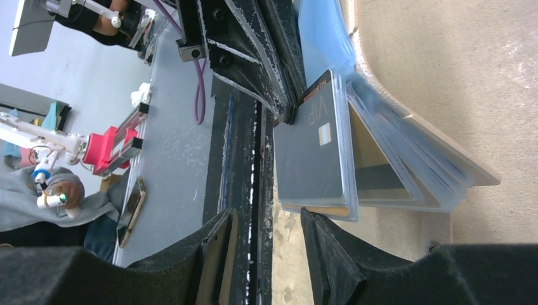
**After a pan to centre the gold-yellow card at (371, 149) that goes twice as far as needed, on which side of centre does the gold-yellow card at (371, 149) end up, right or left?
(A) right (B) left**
B

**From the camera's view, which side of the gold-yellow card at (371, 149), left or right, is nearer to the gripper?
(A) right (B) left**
B

